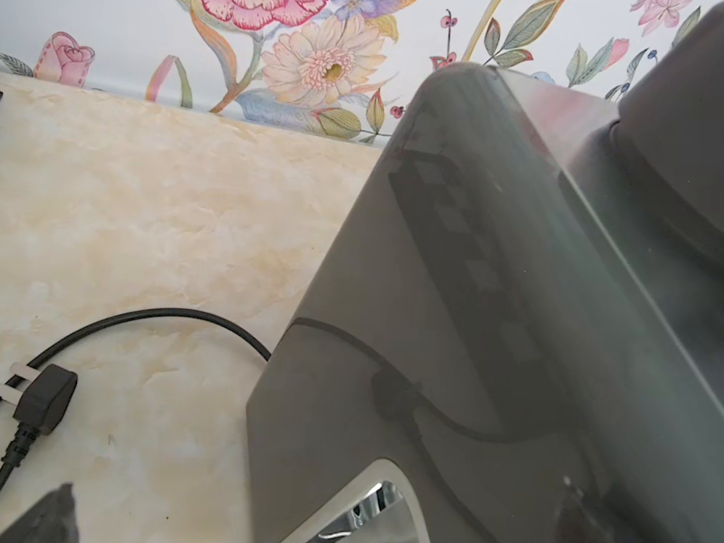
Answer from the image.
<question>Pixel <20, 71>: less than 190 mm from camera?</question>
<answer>No.</answer>
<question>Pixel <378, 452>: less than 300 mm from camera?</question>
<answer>Yes.</answer>
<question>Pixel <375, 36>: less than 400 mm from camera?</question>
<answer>No.</answer>
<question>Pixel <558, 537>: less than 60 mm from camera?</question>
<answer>No.</answer>
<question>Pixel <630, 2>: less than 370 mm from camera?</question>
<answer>No.</answer>
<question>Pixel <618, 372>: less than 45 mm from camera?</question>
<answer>No.</answer>
